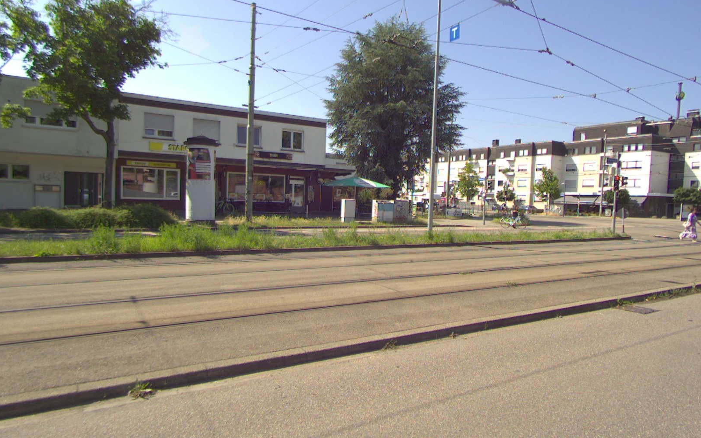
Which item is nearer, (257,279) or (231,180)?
(257,279)

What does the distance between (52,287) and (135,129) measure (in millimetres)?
21165

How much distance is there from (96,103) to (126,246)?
10454 mm

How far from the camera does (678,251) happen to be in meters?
15.1

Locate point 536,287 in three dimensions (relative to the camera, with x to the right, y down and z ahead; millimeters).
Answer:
(3336, 1191, 7892)

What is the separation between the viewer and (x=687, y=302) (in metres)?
7.67

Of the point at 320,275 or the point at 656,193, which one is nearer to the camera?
the point at 320,275

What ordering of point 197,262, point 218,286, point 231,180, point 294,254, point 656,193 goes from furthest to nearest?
point 656,193
point 231,180
point 294,254
point 197,262
point 218,286

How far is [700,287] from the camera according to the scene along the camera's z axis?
913 centimetres

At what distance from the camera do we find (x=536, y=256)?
40.3 feet

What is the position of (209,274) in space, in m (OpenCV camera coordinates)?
(-2.65, 1.00, 7.92)

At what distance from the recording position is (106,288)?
250 inches

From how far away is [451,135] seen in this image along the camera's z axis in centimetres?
4158

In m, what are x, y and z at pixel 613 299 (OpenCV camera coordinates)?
(4.55, 1.34, 7.68)

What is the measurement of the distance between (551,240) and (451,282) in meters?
11.1

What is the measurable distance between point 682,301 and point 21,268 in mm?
11893

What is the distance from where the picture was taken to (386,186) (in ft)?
117

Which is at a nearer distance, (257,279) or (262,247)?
(257,279)

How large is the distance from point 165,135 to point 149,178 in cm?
813

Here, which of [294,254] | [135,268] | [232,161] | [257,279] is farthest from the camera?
[232,161]

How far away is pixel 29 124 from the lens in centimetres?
2182

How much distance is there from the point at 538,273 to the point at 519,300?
117 inches

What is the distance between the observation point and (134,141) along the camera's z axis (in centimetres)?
2481
